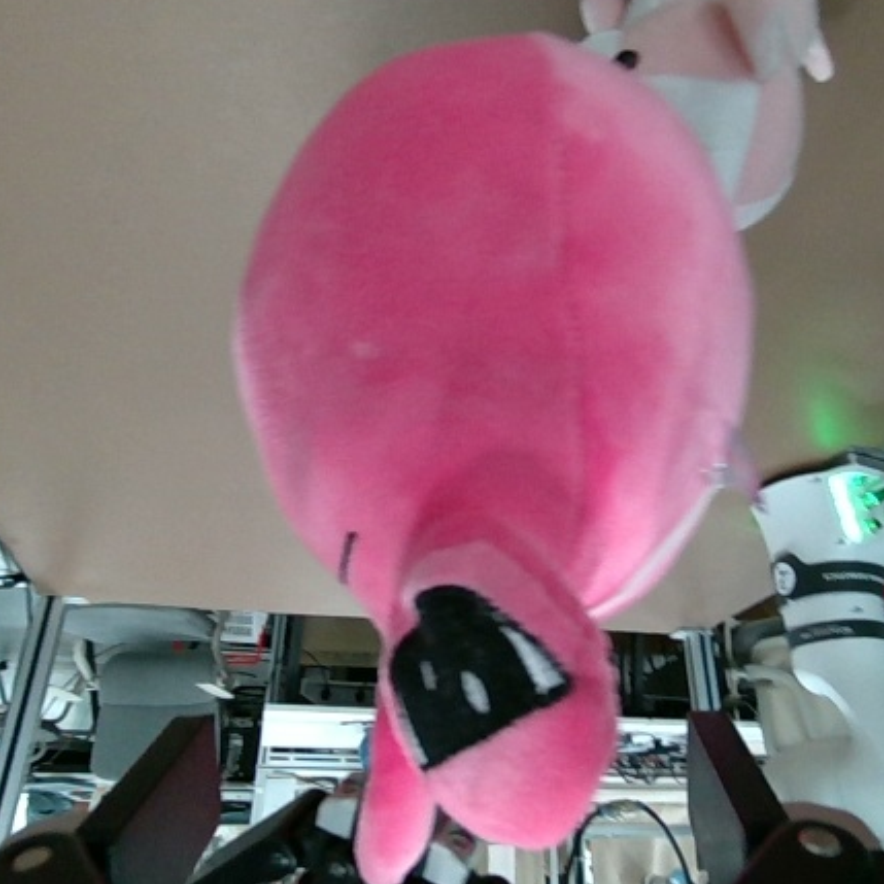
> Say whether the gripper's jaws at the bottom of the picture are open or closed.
The gripper's jaws are open, spread wide apart.
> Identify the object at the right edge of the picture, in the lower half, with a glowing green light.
It is a white robot arm with black bands.
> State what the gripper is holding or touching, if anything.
Nothing clearly visible
